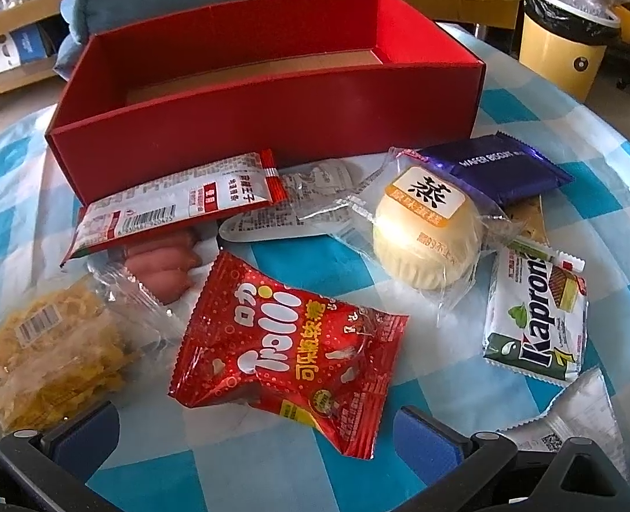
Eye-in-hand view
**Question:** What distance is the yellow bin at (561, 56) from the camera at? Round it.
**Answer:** 32 inches

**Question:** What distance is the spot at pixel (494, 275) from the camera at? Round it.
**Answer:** 9 inches

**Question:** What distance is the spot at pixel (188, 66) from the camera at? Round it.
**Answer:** 15 inches

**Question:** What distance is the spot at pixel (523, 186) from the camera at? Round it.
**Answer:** 10 inches

